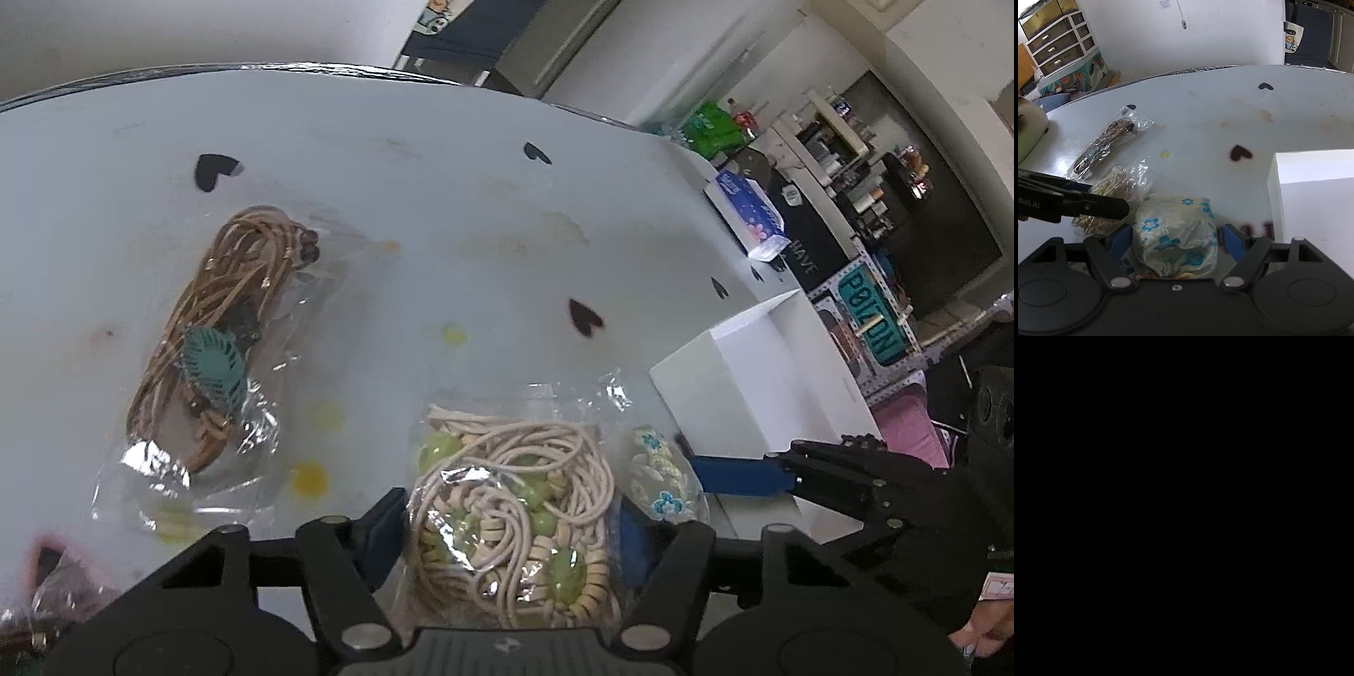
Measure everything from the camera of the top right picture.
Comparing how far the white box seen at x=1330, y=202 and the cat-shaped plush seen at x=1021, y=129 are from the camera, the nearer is the white box.
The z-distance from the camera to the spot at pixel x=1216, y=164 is 0.23 meters.
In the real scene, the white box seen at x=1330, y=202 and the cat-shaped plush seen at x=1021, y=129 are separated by 0.57 meters, point to point.
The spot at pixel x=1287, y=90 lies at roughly 0.30 meters from the camera.
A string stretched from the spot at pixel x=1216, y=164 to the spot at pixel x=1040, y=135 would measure 0.43 meters.
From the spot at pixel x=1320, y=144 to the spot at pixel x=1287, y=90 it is 0.14 meters.
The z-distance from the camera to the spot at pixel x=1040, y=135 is 0.37 meters.
